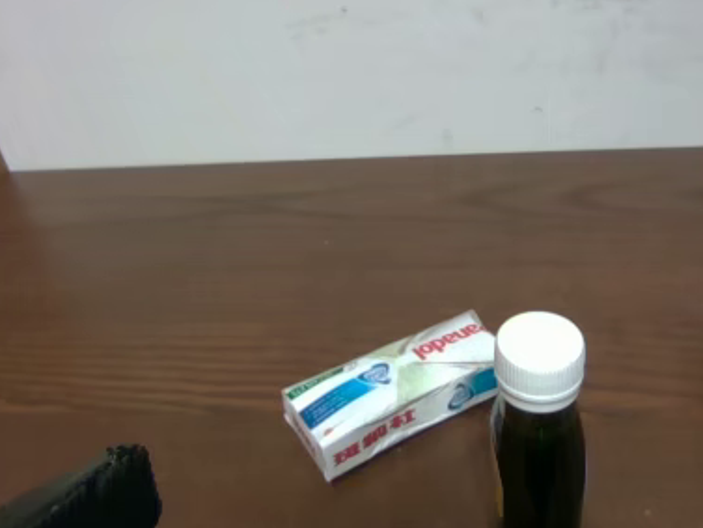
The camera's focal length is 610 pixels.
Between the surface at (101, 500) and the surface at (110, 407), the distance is 30.6 cm.
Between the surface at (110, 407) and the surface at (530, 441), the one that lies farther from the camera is the surface at (110, 407).
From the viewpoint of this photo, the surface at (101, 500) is 8.7 cm away.
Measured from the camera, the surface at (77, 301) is 48.1 cm away.
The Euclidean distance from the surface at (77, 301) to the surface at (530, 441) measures 38.8 cm.
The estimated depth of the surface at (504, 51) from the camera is 54.8 cm.
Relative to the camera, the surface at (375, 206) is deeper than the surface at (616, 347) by 20.3 cm.
